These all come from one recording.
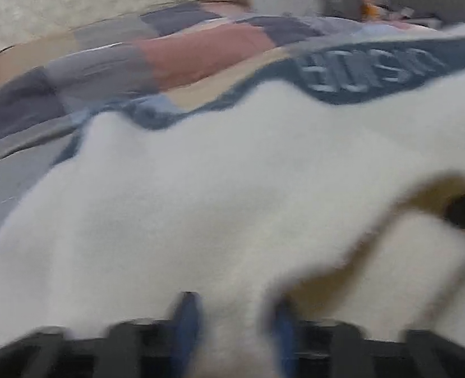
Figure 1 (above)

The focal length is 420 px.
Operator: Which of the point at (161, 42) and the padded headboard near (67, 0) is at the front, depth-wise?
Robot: The point at (161, 42).
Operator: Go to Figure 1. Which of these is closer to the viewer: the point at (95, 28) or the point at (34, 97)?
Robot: The point at (34, 97).
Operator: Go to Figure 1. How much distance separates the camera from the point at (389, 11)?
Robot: 142.4 centimetres.
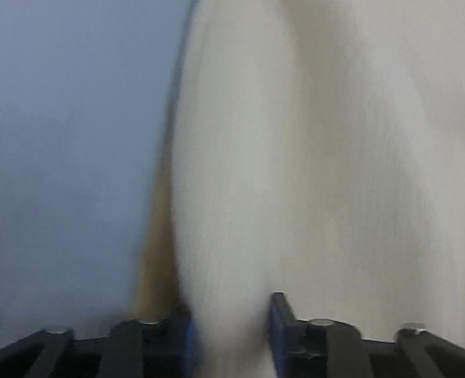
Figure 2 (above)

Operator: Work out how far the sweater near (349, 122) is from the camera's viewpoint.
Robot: 18.5 centimetres.
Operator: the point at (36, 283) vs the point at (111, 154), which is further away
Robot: The point at (111, 154).
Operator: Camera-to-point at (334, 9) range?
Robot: 18.8 centimetres.
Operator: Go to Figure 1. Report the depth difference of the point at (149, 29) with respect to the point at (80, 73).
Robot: 20.2 centimetres.
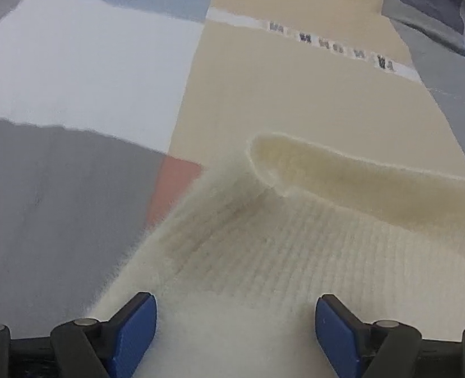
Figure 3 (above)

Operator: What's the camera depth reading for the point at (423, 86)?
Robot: 41.8 centimetres.
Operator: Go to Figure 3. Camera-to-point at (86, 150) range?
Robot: 22.7 centimetres.
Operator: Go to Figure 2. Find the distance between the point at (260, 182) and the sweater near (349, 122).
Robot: 5.3 centimetres.
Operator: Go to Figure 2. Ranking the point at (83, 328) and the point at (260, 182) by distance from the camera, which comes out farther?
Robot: The point at (260, 182).
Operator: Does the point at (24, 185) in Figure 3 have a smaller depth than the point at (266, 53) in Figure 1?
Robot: Yes.
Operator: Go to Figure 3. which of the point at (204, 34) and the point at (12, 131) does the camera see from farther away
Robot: The point at (204, 34).
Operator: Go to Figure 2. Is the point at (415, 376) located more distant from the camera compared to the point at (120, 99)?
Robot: No.
